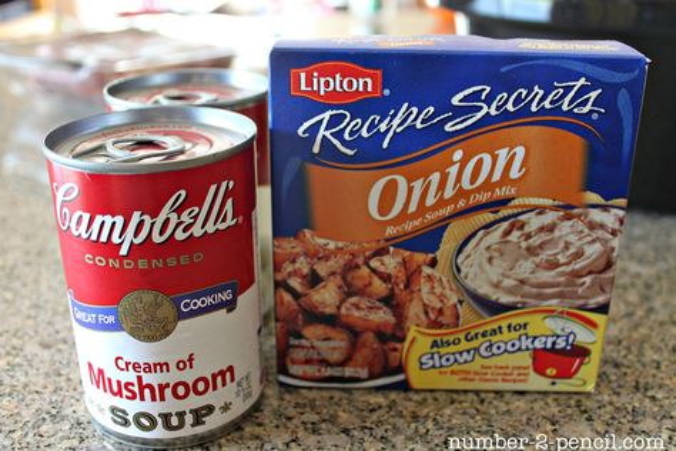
distance from the campbell's soup can at (x=200, y=94) to the can's metal lid at (x=149, y=140) is roughly 6.4 centimetres
Side to side, the width of the red can label at (x=163, y=293) is about 5.9 centimetres.
The segment joining the can rim at (x=151, y=119) and the lipton recipe secrets box at (x=448, y=207) has a length of 10.5 centimetres.
The maximum extent of the can rim at (x=151, y=119) is roughly 7.1 centimetres.
In real life, the can's metal lid at (x=149, y=140) is about 6.9 centimetres long.
Between the can's metal lid at (x=149, y=140) and the campbell's soup can at (x=200, y=94), the one that comes first in depth is the can's metal lid.
The camera is separated from the lipton recipe secrets box at (x=448, y=207) by 38.2 centimetres.
